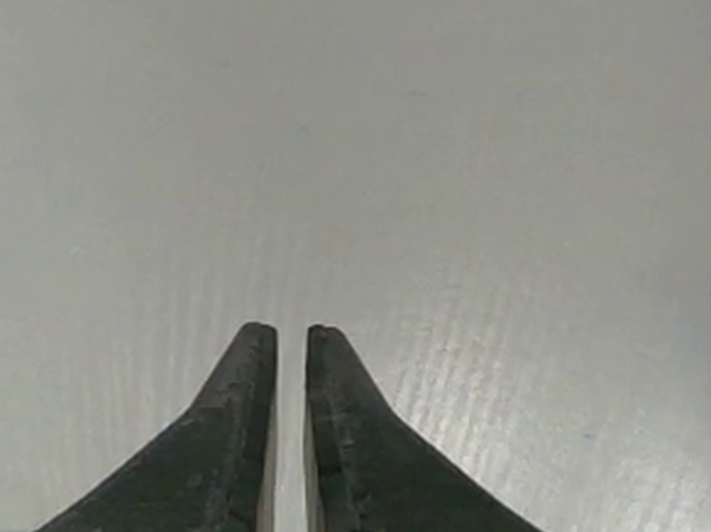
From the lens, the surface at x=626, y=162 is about 19.6 centimeters away.
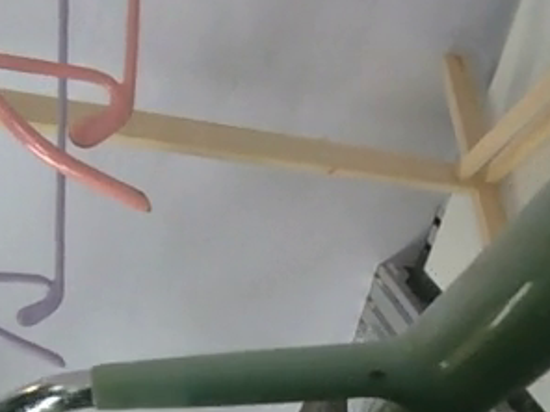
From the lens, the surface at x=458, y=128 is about 70.5 centimeters away.
